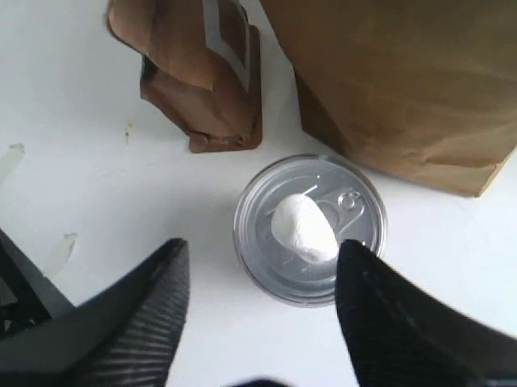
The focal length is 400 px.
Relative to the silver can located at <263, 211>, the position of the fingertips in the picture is lower.
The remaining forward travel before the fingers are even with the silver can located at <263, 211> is 84 millimeters.
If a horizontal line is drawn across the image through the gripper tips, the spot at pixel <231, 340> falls below it.
